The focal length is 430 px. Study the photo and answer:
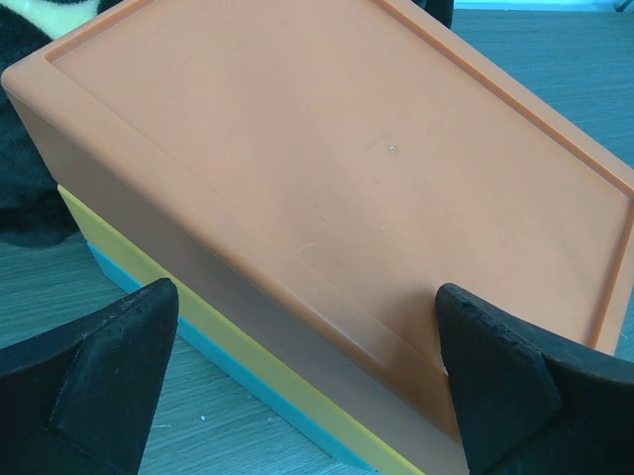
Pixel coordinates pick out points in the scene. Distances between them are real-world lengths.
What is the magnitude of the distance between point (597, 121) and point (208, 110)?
0.599m

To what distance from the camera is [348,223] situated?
0.150 metres

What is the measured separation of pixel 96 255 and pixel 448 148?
23.2 cm

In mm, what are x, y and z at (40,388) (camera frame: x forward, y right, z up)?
(74, -49, -27)

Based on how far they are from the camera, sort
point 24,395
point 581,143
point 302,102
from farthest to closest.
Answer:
1. point 581,143
2. point 302,102
3. point 24,395

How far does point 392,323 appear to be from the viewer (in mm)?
139

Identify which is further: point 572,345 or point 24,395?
point 572,345

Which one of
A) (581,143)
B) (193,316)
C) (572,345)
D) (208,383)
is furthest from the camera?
(208,383)

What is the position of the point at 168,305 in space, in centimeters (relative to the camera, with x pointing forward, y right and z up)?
(14.0, -4.9, -2.2)

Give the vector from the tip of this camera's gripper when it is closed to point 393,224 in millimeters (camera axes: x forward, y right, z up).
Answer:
(6, 32, 24)

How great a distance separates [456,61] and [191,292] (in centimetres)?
16.1

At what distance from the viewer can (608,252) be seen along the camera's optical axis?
0.181m

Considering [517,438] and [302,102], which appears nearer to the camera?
[517,438]

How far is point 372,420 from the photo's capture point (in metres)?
0.166

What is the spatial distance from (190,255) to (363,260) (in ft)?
0.200

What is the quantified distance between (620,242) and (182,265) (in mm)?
185

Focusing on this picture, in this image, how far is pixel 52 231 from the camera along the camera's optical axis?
31.7 cm

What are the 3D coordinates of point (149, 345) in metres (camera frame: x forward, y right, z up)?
(0.123, -0.049, -0.032)

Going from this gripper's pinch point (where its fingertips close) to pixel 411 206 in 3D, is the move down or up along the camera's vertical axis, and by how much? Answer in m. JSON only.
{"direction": "up", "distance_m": 0.030}

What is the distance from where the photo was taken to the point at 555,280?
0.168 m

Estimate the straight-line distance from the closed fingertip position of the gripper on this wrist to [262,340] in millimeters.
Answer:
45

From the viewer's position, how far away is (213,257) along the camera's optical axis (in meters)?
0.138

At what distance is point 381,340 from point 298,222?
4.7cm

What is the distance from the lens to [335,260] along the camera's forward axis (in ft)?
0.470

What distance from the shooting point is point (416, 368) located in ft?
0.436

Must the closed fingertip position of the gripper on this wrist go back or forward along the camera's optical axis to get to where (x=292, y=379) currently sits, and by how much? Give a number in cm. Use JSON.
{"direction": "forward", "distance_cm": 5.1}

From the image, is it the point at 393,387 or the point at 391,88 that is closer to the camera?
the point at 393,387
